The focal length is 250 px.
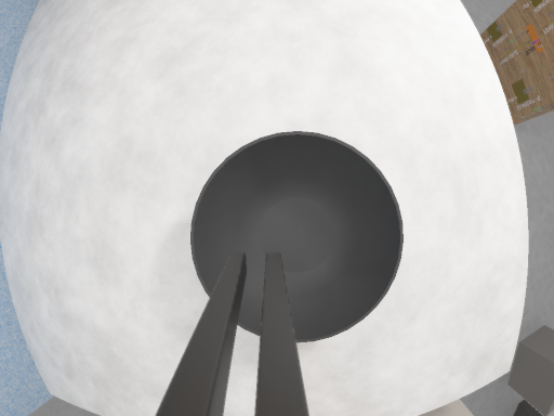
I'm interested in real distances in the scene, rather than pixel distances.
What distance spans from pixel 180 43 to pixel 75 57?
223 mm

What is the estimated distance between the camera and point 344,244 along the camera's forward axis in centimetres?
24.6

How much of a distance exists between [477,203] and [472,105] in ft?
0.423

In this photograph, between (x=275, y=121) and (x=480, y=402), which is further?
(x=480, y=402)

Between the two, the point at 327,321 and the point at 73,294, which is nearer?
the point at 327,321

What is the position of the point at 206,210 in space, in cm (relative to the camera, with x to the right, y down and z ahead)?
(-6.2, 0.2, 21.4)

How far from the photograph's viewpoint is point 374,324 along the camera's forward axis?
25.0cm

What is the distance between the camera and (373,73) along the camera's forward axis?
0.249 m

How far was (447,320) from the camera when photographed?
244 mm

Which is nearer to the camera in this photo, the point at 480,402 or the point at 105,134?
the point at 105,134

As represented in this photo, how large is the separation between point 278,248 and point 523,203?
0.354m

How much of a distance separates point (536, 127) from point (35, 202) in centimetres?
250.3

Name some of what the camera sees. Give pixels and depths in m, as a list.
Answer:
- bowl (304, 221): 0.251 m

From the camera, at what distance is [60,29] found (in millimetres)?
281

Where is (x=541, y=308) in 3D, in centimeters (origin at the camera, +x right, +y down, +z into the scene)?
(207.7, 78.6, 105.6)

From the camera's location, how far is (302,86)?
254 millimetres

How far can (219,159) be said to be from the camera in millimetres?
260

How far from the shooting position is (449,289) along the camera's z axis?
244 millimetres
